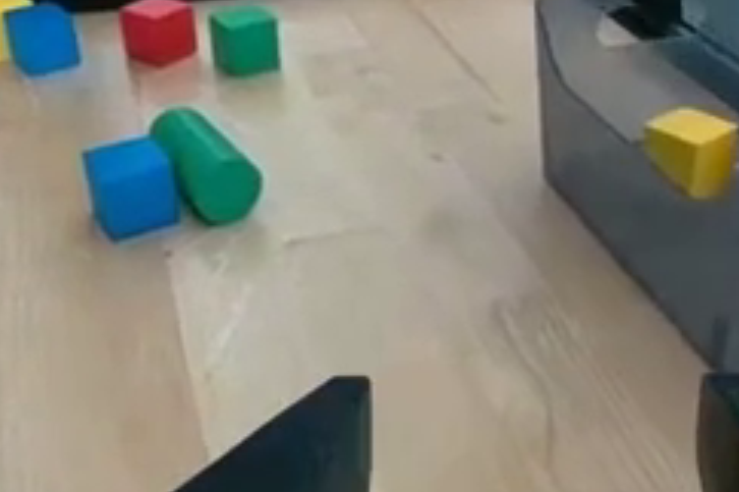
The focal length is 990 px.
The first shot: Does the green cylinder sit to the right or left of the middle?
left
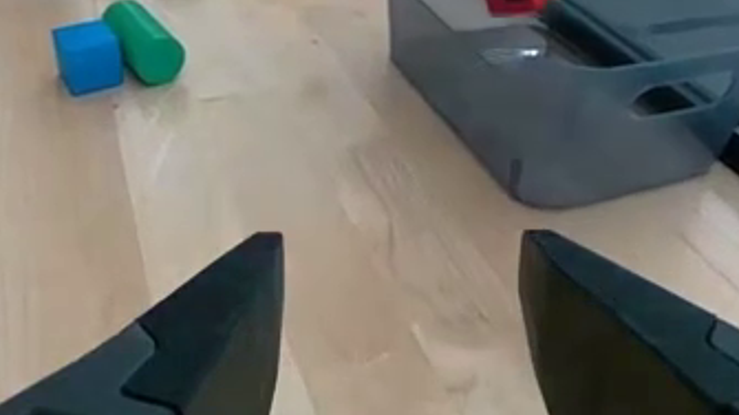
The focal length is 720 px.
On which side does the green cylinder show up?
left
